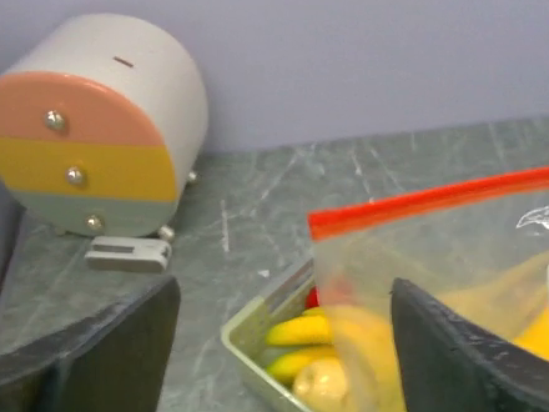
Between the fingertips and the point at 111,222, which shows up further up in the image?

the point at 111,222

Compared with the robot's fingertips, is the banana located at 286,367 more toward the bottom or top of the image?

bottom

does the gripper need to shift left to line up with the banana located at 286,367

yep

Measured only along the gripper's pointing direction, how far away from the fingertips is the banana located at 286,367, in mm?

~132 mm

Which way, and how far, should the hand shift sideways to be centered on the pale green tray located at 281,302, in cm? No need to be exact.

left by 3 cm

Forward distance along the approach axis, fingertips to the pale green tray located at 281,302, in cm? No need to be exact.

~20 cm

